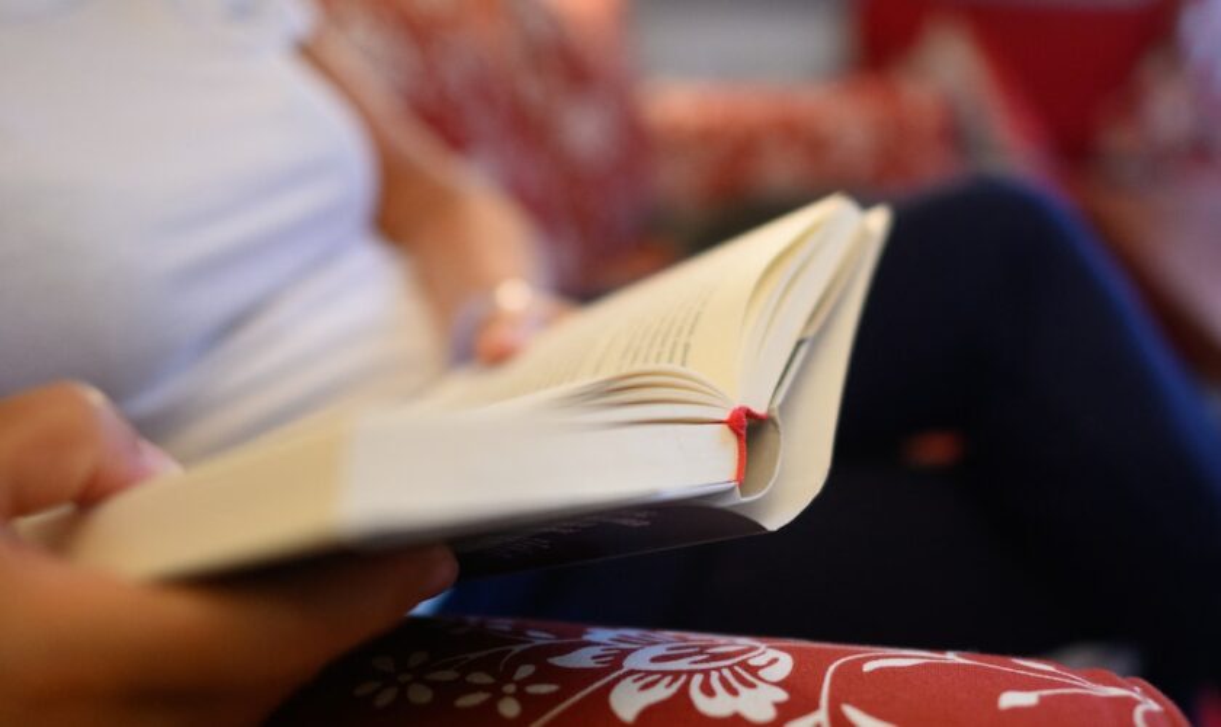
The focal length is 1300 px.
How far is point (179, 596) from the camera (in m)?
0.289
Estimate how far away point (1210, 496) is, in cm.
51.5
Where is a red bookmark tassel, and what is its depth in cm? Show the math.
Location: (740, 434)
Edge pixels: (739, 486), (744, 407)
Span in pixels = √((744 − 739)² + (486 − 407)²) = 79 px
Physical span ≈ 2.1 cm
Distance = focal length × physical span ÷ span in pixels = 1300 × 2.1 ÷ 79 = 34.6 cm
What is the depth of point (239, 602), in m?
0.293
